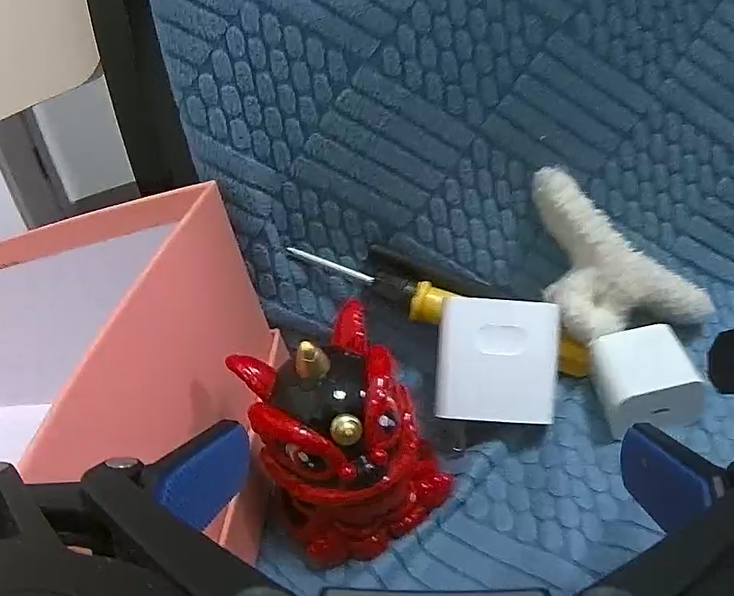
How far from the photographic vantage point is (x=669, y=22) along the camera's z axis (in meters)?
0.229

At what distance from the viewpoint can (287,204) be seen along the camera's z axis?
0.279m

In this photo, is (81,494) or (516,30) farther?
(516,30)

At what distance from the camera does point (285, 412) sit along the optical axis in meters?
0.192

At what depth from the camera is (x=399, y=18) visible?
0.778 feet

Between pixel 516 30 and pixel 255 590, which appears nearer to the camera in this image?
pixel 255 590

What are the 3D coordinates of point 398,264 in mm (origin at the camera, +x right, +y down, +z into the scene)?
(15, -16, 286)

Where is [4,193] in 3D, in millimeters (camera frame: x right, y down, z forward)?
(-544, -150, 748)

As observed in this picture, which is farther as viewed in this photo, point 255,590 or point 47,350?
point 47,350

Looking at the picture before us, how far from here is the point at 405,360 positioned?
0.296 metres

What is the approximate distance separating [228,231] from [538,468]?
172 mm

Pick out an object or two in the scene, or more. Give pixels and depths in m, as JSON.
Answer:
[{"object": "yellow-handled screwdriver", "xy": [420, 294], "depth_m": 0.276}, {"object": "open pink box", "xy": [3, 363], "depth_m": 0.341}, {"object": "red lion figurine", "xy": [347, 426], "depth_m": 0.184}, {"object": "flat white charger", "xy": [498, 360], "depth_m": 0.239}, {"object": "blue textured cushion", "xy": [515, 31], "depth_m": 0.239}, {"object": "white cube charger", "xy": [647, 378], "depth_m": 0.227}]

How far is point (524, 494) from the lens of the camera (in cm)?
22.4

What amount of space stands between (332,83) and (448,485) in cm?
18.0

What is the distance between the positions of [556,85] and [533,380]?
0.135m

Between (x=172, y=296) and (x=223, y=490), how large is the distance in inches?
3.94

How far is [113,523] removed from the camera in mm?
79

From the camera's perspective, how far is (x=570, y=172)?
27.1cm
